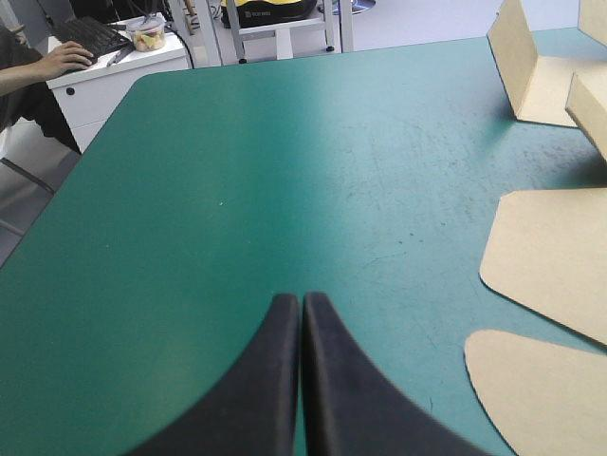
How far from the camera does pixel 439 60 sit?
668 mm

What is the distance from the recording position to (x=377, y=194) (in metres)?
0.444

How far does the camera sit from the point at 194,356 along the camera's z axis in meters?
0.325

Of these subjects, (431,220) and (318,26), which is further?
(318,26)

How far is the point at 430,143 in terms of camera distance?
50.1 centimetres

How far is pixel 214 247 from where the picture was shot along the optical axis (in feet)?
1.351

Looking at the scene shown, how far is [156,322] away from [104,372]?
0.047 m

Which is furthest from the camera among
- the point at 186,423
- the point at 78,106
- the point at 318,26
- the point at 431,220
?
the point at 318,26

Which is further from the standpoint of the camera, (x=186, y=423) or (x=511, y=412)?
(x=511, y=412)

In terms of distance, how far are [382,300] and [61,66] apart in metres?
1.233

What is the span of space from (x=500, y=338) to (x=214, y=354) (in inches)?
7.48

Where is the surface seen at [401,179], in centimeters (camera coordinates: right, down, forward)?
(10.0, -2.5, 45.8)

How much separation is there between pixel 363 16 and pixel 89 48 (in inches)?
64.99

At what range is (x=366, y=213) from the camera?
0.423 metres

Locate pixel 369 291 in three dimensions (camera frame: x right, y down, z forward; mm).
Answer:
(52, 65, 352)

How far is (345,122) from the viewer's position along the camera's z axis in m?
0.562

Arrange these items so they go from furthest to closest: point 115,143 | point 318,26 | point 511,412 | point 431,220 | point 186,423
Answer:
point 318,26
point 115,143
point 431,220
point 511,412
point 186,423

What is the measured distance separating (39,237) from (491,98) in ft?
1.692

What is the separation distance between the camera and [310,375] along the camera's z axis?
0.090 meters

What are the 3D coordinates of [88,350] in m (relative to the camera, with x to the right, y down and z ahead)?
(-0.152, 0.105, 0.340)

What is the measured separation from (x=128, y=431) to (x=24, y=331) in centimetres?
13.6

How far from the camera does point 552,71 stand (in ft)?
1.953

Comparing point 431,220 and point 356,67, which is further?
point 356,67
